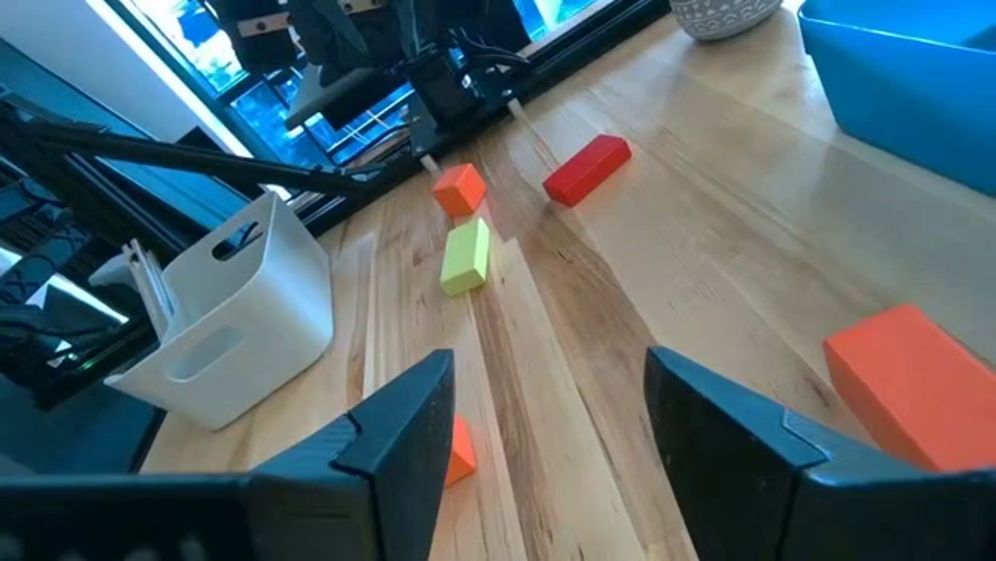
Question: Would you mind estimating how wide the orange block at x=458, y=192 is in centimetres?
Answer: 4.2 cm.

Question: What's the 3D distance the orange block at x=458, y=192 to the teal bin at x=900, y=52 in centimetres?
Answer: 28.2 cm.

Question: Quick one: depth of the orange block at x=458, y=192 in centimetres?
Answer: 40.3 cm.

